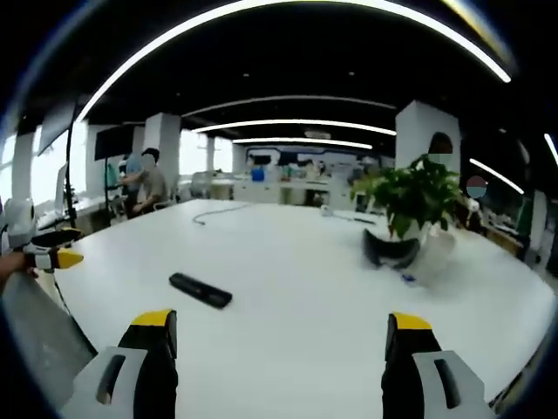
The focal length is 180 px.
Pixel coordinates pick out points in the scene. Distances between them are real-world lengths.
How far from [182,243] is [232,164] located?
5.615 meters

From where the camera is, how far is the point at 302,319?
0.895 ft

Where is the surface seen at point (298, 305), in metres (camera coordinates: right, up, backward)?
(0.033, -0.145, -0.307)

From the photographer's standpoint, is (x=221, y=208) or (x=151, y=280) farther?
(x=221, y=208)

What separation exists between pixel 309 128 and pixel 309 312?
5.615 metres

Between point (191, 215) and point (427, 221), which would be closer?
point (427, 221)

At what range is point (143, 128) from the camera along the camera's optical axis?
3.270 m

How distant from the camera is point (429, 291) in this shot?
1.006 feet

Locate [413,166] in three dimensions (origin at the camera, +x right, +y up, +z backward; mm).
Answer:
(391, 171, -418)

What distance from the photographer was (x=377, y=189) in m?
0.498

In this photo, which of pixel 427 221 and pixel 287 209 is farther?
pixel 287 209

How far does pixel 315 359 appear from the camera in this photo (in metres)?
0.196

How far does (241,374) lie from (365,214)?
3.515 feet

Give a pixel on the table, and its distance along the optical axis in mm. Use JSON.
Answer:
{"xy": [305, 262], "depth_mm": 467}

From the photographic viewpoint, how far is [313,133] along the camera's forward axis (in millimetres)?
4975

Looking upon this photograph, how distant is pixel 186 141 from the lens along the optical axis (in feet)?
15.058

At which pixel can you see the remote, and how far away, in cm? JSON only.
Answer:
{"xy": [200, 290], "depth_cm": 30.9}

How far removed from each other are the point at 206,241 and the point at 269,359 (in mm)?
454

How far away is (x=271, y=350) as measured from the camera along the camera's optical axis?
0.211 meters
